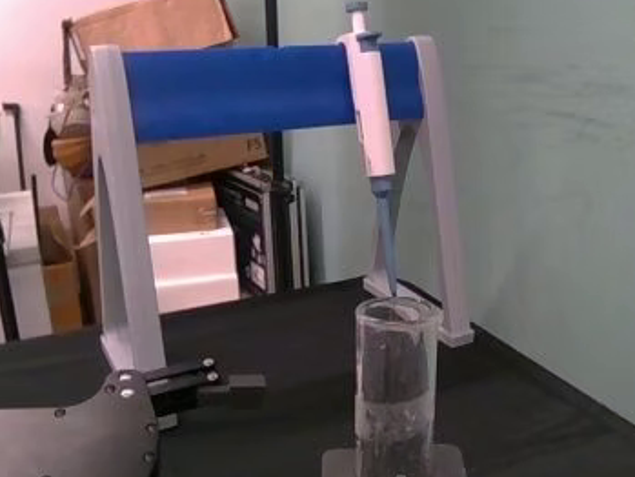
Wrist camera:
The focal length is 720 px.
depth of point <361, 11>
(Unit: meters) 0.586 m.
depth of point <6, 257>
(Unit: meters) 1.144 m.
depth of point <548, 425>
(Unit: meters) 0.528 m.
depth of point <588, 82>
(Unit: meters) 0.872 m.
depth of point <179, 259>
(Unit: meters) 1.703 m.
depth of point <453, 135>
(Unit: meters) 1.157 m.
